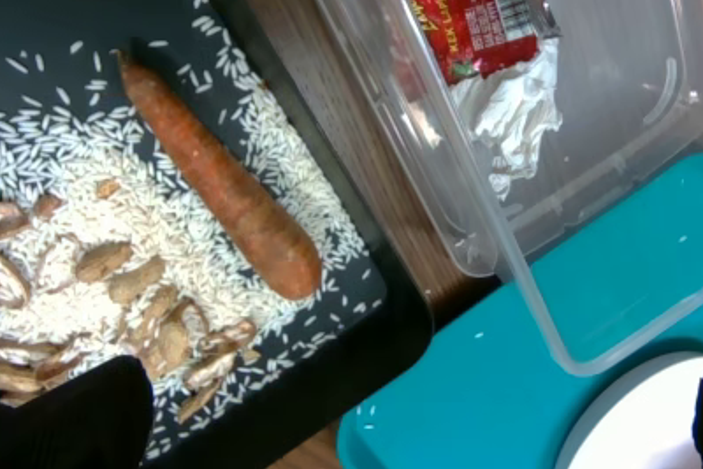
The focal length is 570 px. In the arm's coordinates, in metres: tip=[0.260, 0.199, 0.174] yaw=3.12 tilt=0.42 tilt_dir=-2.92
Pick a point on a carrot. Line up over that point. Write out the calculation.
Carrot: pixel (266, 230)
Going straight down, the gripper lands at: (261, 128)
Gap right in the image ~ -0.004 m
Gap up in the image ~ -0.040 m
Image right, in the arm's axes = (cos(yaw), sin(yaw)) = (cos(3.12), sin(3.12)) = (-1.000, 0.022)
Image up, in the arm's axes = (-sin(yaw), cos(yaw)) = (-0.022, -1.000)
Move = gap right * image right + gap up * image up = -0.004 * (-1.000, 0.022) + (-0.040) * (-0.022, -1.000) = (0.005, 0.040) m
Goal = tip + move = (0.260, 0.199) + (0.005, 0.040) = (0.265, 0.239) m
Length of the move = sqrt(0.005**2 + 0.040**2) = 0.040 m
Lined up before moving (within 0.02 m)? 0.040 >= 0.02, so no
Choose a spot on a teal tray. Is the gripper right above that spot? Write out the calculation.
Teal tray: pixel (452, 438)
Going straight down, the gripper lands at: (261, 128)
Gap right in the image ~ 0.101 m
Gap up in the image ~ -0.215 m
Image right, in the arm's axes = (cos(yaw), sin(yaw)) = (cos(3.12), sin(3.12)) = (-1.000, 0.022)
Image up, in the arm's axes = (-sin(yaw), cos(yaw)) = (-0.022, -1.000)
Move = gap right * image right + gap up * image up = 0.101 * (-1.000, 0.022) + (-0.215) * (-0.022, -1.000) = (-0.096, 0.217) m
Goal = tip + move = (0.260, 0.199) + (-0.096, 0.217) = (0.164, 0.416) m
Length of the move = sqrt((-0.096)**2 + 0.217**2) = 0.237 m
Lined up (within 0.02 m)? 0.237 >= 0.02, so no
